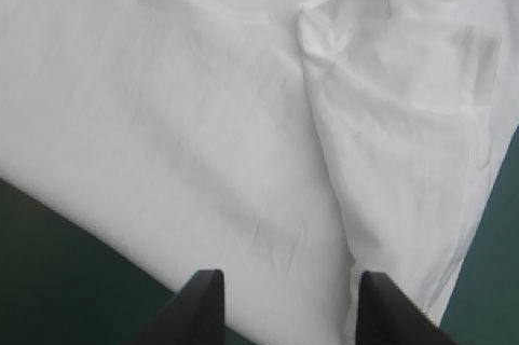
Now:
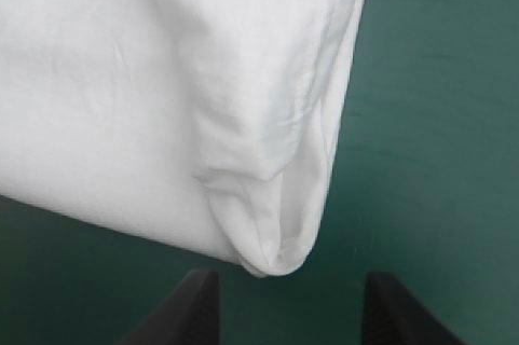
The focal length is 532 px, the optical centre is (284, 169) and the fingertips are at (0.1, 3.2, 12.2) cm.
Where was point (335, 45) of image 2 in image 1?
[453, 266]
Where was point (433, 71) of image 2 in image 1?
[514, 293]
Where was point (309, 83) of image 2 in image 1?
[435, 289]
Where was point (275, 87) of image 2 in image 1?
[415, 290]
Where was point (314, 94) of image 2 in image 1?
[435, 296]
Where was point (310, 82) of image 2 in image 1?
[436, 289]
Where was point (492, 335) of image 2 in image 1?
out of view
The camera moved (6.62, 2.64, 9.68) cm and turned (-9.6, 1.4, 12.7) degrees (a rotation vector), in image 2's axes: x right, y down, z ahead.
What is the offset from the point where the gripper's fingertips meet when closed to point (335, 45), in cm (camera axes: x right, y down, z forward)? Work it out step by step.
In image 1: (453, 266)
Lens distortion: small
Without the rotation = (453, 266) rotated by (9.6, -1.4, -12.7) degrees = (444, 139)
Parallax in x = 444 - 335 = 109 px
Pixels from centre = 444 - 284 = 160 px
Depth = (focal length × move right - pixels from centre × move ahead) / parallax = (532 × 6.62 - 160 × 9.68) / 109 = (3521.84 - 1548.8) / 109 = 1973.04 / 109 = 18.1 cm
Right of the camera = (x - centre x) × depth / focal length = (335 - 284) × 18.1 / 532 = 1.7 cm
Down from the camera = (y - centre y) × depth / focal length = (45 - 169) × 18.1 / 532 = -4.2 cm
Offset = (right, down, depth) - fingertips = (1.7, -4.2, 18.1) - (0.1, 3.2, 12.2) = (1.6, -7.4, 5.9) cm
Between the fingers? no
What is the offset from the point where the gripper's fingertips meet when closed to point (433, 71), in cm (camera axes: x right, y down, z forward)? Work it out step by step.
In image 1: (514, 293)
Lens distortion: small
Without the rotation = (514, 293) rotated by (9.6, -1.4, -12.7) degrees = (506, 151)
Parallax in y = 151 - 71 = 80 px
Pixels from centre = 151 - 169 = -18 px
Depth = (focal length × move down - pixels from centre × move ahead) / parallax = (532 × 2.64 - (-18) × 9.68) / 80 = (1404.48 - (-174.24)) / 80 = 1578.72 / 80 = 19.7 cm
Right of the camera = (x - centre x) × depth / focal length = (433 - 284) × 19.7 / 532 = 5.5 cm
Down from the camera = (y - centre y) × depth / focal length = (71 - 169) × 19.7 / 532 = -3.6 cm
Offset = (right, down, depth) - fingertips = (5.5, -3.6, 19.7) - (0.1, 3.2, 12.2) = (5.4, -6.8, 7.5) cm
Between the fingers? no
